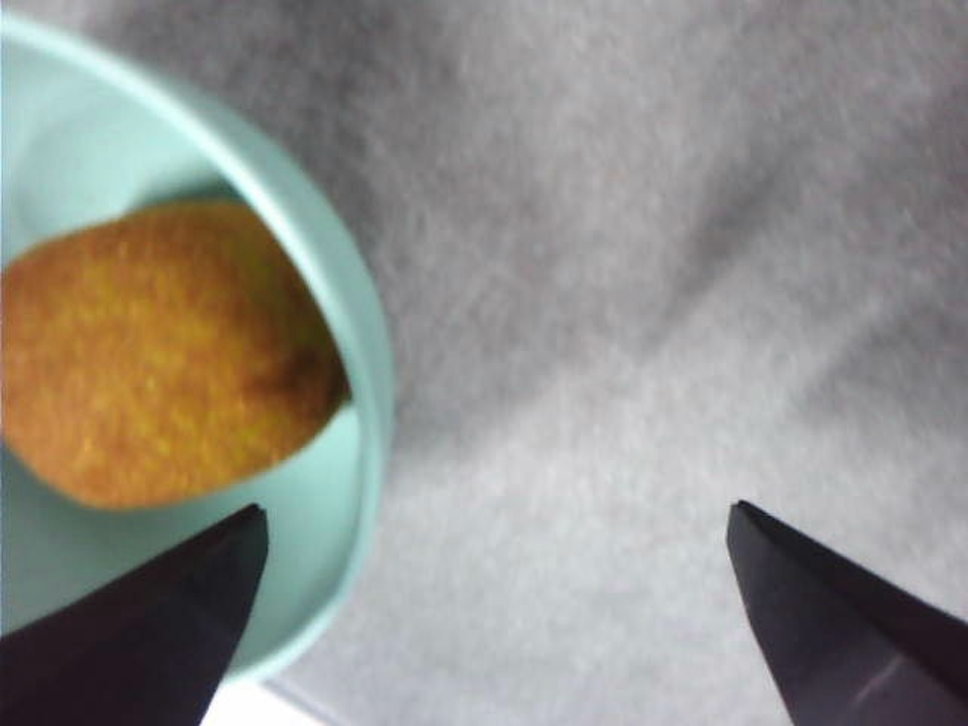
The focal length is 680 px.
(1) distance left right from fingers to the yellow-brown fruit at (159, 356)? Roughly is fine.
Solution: It comes to 2 in to the left.
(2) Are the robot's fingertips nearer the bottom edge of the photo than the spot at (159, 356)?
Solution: Yes.
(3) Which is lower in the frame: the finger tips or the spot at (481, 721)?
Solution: The spot at (481, 721) is lower in the frame.
